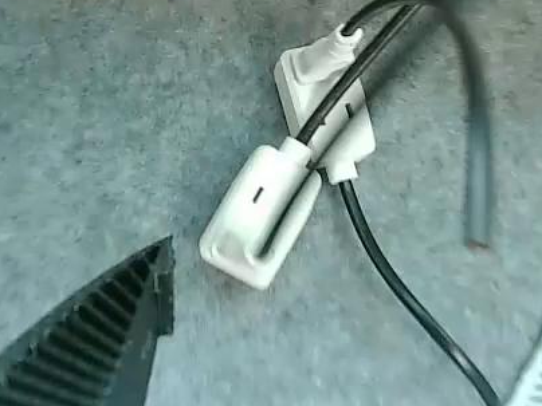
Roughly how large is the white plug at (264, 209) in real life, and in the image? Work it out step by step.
True span ≈ 5.8 cm
Edges: (228, 274), (302, 143)
Span in pixels = sqrt((302 - 228)^2 + (274 - 143)^2) = 150 px
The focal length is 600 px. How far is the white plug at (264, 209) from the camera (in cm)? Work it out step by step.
Depth = focal length * true span / span in pixels = 600 * 5.8 / 150 = 23.2 cm
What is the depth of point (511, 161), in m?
0.26
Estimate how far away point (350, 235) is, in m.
0.25
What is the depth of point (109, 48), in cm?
26.1
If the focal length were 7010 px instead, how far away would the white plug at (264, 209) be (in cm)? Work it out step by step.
Depth = focal length * true span / span in pixels = 7010 * 5.8 / 150 = 271.1 cm
